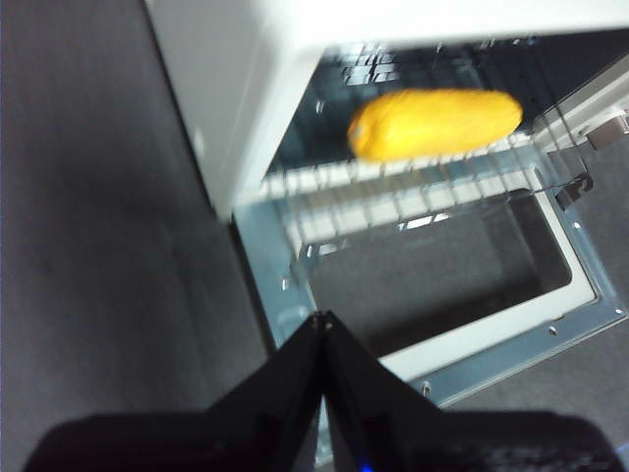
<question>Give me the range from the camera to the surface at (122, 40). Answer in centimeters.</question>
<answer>The depth is 34.9 cm.</answer>
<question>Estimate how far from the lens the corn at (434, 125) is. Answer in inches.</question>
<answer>It's 10.5 in away.</answer>
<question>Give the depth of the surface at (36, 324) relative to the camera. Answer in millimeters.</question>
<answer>270 mm from the camera.</answer>
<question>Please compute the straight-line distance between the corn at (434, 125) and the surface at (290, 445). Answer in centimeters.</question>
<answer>approx 22.6 cm</answer>
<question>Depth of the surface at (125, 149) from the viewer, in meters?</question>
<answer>0.322 m, roughly.</answer>
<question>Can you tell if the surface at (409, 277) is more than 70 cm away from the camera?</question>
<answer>nope</answer>
